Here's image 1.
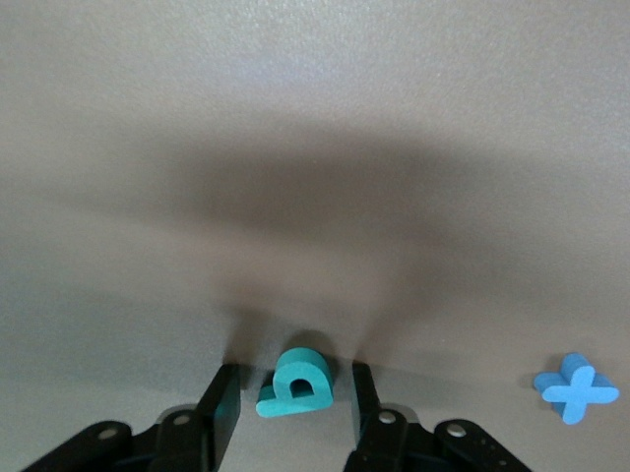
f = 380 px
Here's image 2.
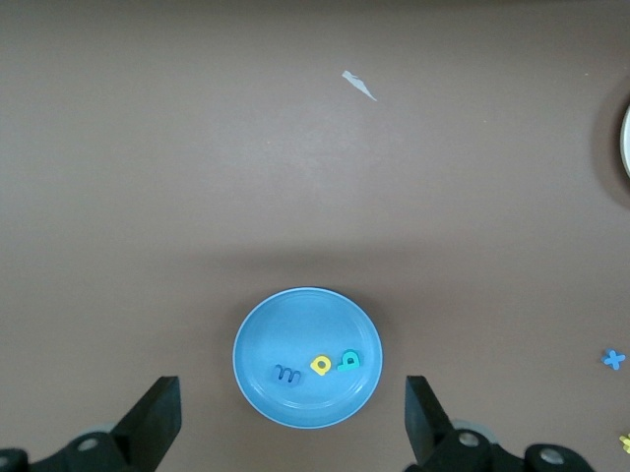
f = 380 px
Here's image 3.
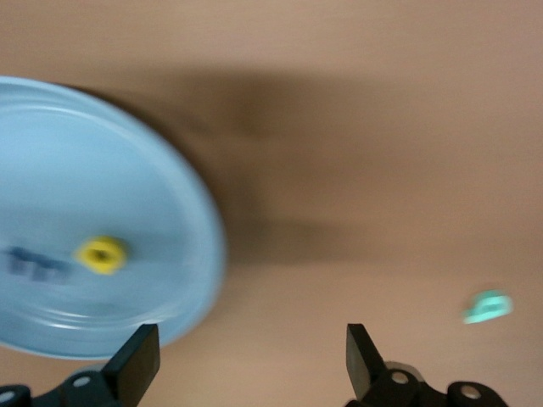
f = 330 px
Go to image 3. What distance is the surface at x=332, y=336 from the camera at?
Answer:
28.5 cm
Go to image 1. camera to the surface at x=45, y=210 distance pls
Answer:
12.8 cm
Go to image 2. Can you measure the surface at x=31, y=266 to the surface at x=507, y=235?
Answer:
64.2 cm
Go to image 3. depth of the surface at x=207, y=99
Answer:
18.8 cm
